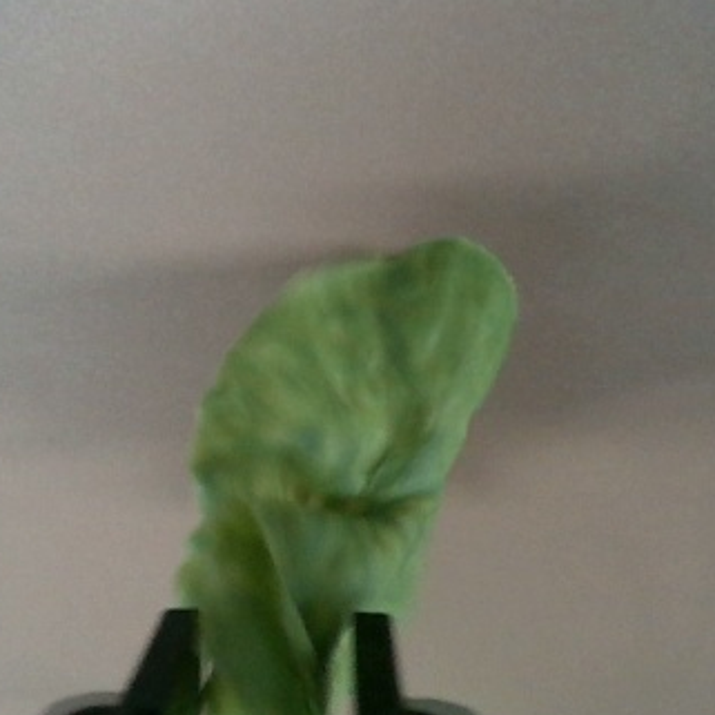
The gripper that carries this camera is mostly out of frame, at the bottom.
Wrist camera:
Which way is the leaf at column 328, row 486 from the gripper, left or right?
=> right
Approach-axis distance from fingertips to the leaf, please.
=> approx. 8 millimetres
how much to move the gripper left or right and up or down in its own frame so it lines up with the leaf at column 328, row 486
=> 10 millimetres to the right, 37 millimetres up
